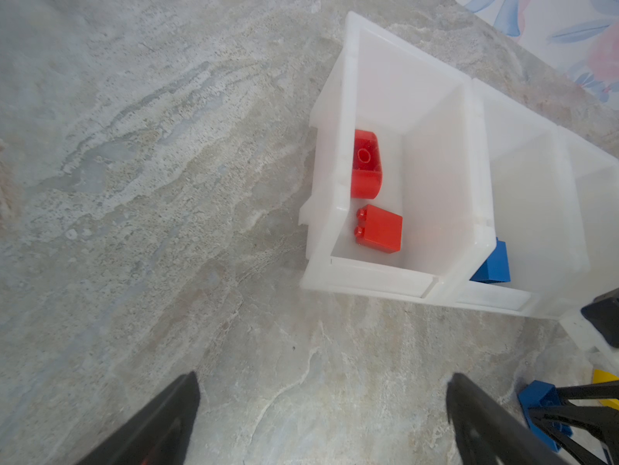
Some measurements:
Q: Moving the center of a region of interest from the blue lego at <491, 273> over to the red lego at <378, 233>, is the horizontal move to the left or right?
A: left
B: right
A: A
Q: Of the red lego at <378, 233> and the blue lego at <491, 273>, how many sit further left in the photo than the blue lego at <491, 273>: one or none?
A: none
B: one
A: B
